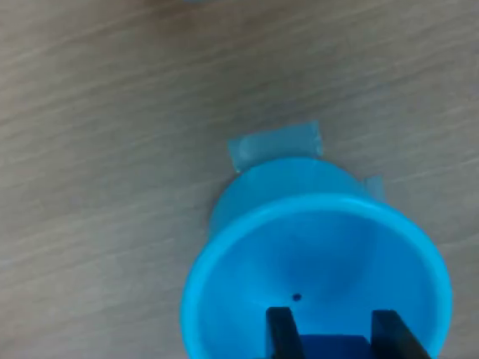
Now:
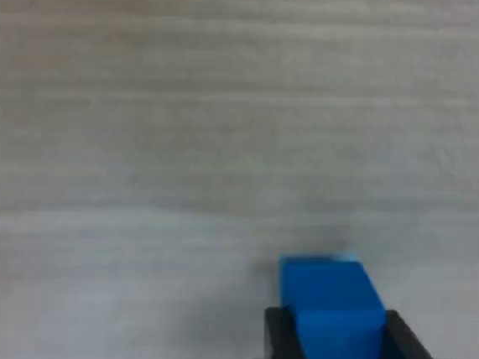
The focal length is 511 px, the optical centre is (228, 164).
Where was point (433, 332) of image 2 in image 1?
out of view
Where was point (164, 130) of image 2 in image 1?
out of view
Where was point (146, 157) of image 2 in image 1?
out of view
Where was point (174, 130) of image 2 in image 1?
out of view
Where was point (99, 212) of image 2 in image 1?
out of view
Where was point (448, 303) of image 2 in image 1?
out of view
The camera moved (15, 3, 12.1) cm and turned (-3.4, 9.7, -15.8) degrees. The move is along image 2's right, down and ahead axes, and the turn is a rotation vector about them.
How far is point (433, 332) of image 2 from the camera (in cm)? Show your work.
In image 1: out of view, so can't triangulate
Estimated depth ≈ 19.3 cm
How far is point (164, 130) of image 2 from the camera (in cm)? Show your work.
In image 1: out of view, so can't triangulate
Estimated depth ≈ 15.3 cm
